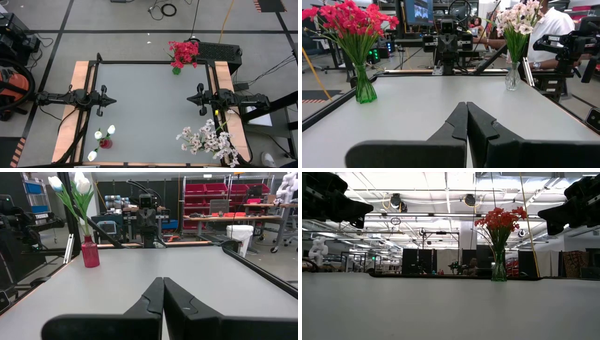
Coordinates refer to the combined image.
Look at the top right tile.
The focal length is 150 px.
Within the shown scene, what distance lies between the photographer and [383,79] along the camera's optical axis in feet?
2.410

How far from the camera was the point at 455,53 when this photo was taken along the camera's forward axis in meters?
0.724

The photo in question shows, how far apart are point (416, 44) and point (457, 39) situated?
87.3 cm

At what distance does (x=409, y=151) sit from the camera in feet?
0.114

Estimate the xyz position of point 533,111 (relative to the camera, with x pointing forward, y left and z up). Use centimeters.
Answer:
(46.5, -25.1, -8.0)

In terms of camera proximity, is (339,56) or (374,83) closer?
(374,83)

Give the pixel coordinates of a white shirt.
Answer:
(553,28)

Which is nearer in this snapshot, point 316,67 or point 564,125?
point 564,125

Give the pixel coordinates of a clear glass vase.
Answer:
[512, 76]

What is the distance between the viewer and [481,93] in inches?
22.95

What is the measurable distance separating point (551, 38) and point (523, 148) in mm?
887

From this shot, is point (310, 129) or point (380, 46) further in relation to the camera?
point (380, 46)

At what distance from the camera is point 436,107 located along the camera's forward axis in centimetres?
48.4

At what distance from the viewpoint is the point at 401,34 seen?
1.385 metres

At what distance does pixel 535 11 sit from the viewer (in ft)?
1.501

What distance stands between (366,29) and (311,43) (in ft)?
15.239

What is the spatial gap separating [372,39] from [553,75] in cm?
84.6

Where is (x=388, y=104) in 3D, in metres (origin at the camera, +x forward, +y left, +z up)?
(0.509, 0.216, -0.064)
